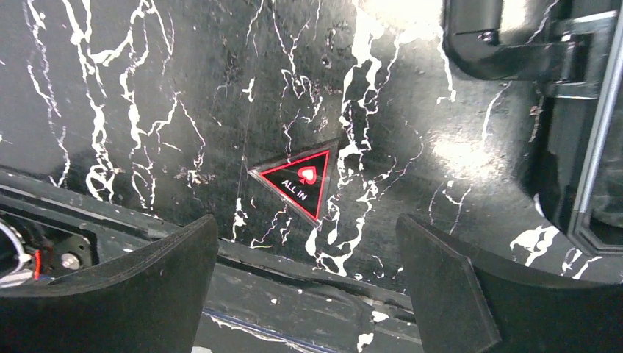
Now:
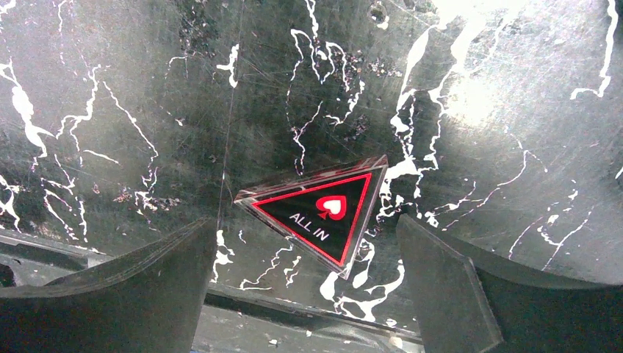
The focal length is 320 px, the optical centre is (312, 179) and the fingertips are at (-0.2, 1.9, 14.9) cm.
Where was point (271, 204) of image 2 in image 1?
[271, 173]
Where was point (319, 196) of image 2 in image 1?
[299, 167]
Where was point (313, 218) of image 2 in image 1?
[296, 183]
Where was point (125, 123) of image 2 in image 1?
[188, 125]
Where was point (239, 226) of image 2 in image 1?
[251, 195]
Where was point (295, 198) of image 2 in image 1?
[285, 168]
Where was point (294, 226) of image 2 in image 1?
[285, 189]
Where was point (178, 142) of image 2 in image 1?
[218, 136]
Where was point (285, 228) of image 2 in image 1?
[280, 192]
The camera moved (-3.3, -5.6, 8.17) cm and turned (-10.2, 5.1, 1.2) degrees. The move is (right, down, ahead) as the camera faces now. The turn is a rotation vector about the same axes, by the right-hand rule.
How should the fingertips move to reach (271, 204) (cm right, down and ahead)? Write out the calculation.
Same point in image 1: (271, 173)
Lens distortion: small
Corrected for the turn = (271, 173) rotated by (10.2, -5.1, -1.2) degrees = (240, 116)
Shift in y = 116 - 204 = -88 px
Pixels from centre = 116 - 179 = -63 px
Depth = (focal length * move down - pixels from centre * move ahead) / shift = (320 * (-5.6) - (-63) * 8.17) / (-88) = (-1792 - (-514.71)) / (-88) = -1277.29 / (-88) = 14.5 cm
Right of the camera = (x - centre x) * depth / focal length = (271 - 312) * 14.5 / 320 = -1.9 cm
Down from the camera = (y - centre y) * depth / focal length = (204 - 179) * 14.5 / 320 = 1.1 cm
Offset = (right, down, depth) - fingertips = (-1.9, 1.1, 14.5) - (-0.2, 1.9, 14.9) = (-1.7, -0.8, -0.4) cm
Is that point where the fingertips would close? yes
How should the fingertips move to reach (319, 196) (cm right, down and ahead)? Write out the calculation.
Same point in image 1: (299, 167)
Lens distortion: small
Corrected for the turn = (299, 167) rotated by (10.2, -5.1, -1.2) degrees = (269, 109)
Shift in y = 109 - 196 = -87 px
Pixels from centre = 109 - 179 = -70 px
Depth = (focal length * move down - pixels from centre * move ahead) / shift = (320 * (-5.6) - (-70) * 8.17) / (-87) = (-1792 - (-571.9)) / (-87) = -1220.1 / (-87) = 14.0 cm
Right of the camera = (x - centre x) * depth / focal length = (319 - 312) * 14.0 / 320 = 0.3 cm
Down from the camera = (y - centre y) * depth / focal length = (196 - 179) * 14.0 / 320 = 0.7 cm
Offset = (right, down, depth) - fingertips = (0.3, 0.7, 14.0) - (-0.2, 1.9, 14.9) = (0.5, -1.2, -0.9) cm
Is that point where the fingertips would close? maybe
